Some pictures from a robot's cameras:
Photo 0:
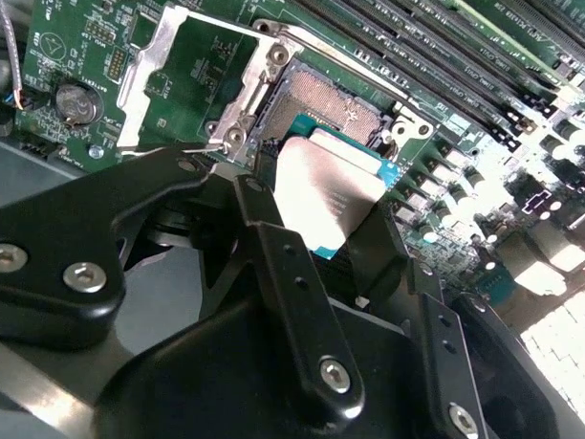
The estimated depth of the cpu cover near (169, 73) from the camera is 18.4 centimeters.
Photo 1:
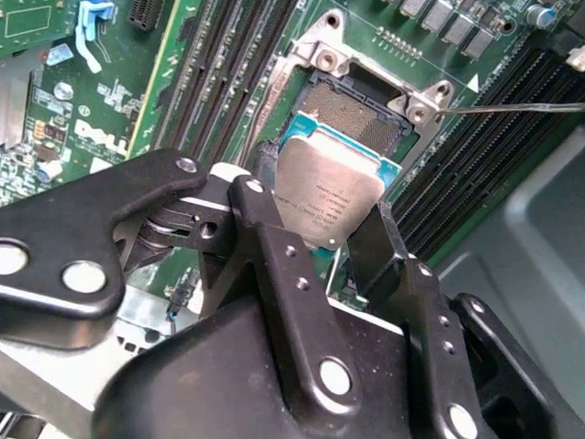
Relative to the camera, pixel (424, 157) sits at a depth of 18.0 centimeters.
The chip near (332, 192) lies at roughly 14.5 centimeters from the camera.
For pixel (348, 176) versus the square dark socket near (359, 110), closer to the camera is pixel (348, 176).
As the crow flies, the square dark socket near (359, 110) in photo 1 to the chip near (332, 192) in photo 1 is 4.6 centimeters.
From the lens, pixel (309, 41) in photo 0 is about 17.1 centimeters away.
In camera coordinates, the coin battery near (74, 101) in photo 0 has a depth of 18.8 centimeters.
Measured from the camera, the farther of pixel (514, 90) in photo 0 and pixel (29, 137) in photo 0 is pixel (29, 137) in photo 0.
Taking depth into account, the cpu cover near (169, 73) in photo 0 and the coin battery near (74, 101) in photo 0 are 5.1 centimeters apart.
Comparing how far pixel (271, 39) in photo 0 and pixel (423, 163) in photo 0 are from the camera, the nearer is pixel (271, 39) in photo 0.
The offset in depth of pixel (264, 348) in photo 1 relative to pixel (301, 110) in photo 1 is -10.0 centimeters.
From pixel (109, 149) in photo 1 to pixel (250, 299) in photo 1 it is 14.5 centimeters.
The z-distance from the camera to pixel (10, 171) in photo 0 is 19.3 centimeters.
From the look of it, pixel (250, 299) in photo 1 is 7.7 centimeters from the camera.
